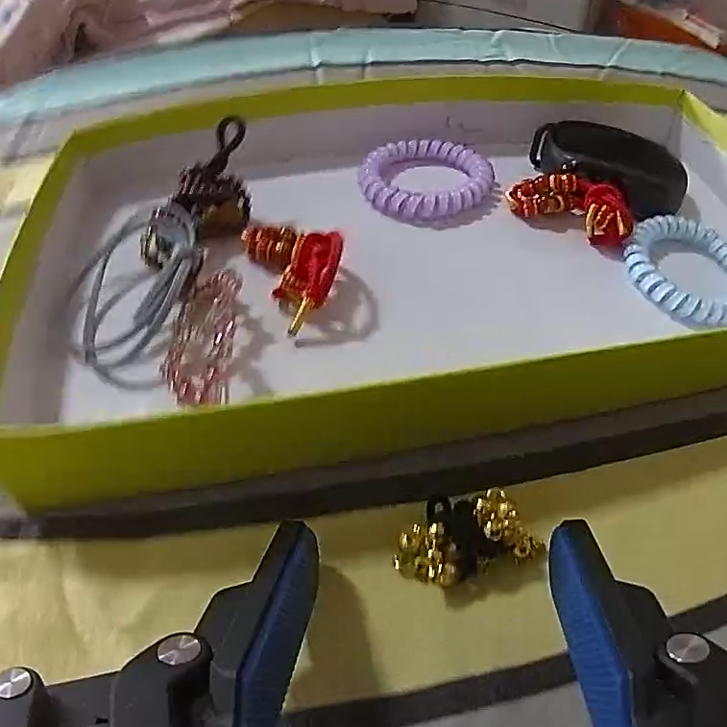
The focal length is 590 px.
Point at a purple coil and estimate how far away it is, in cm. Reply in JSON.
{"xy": [409, 205], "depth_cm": 20.0}
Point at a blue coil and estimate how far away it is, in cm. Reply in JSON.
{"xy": [676, 302], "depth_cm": 18.2}
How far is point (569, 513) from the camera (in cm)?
14.1
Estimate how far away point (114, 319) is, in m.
0.165
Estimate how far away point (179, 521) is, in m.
0.129
